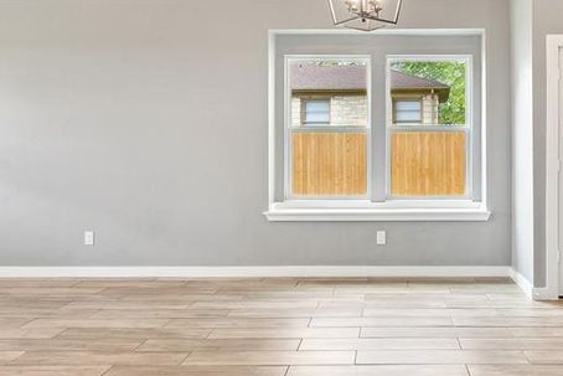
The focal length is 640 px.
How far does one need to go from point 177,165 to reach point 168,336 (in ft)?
6.97

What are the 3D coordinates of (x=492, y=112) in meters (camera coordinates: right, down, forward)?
(1.91, -0.68, 5.61)

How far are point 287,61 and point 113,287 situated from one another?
8.38 ft

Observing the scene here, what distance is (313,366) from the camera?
3488mm

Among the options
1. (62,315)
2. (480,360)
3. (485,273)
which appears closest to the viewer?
(480,360)

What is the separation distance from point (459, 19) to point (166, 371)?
12.9ft

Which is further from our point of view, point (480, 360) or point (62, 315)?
point (62, 315)

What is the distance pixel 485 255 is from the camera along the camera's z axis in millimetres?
5710

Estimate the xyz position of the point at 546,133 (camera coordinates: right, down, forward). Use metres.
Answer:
(2.06, -0.42, 4.79)

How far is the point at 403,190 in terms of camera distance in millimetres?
6126

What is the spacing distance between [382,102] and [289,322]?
2556mm

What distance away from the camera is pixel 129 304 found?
503 cm

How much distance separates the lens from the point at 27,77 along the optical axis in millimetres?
6043

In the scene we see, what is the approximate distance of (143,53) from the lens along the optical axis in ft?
19.5

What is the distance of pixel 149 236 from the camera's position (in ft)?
19.7

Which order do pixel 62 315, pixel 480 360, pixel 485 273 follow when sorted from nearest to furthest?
pixel 480 360, pixel 62 315, pixel 485 273

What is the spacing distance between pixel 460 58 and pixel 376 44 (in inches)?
32.4

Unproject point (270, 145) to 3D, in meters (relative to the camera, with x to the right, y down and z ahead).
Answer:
(-0.09, -0.40, 5.92)

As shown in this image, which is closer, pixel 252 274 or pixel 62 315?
pixel 62 315

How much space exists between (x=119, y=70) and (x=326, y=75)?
6.29 ft

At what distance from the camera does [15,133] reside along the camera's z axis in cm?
609

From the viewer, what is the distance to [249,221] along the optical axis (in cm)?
591

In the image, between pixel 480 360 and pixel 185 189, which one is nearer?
pixel 480 360
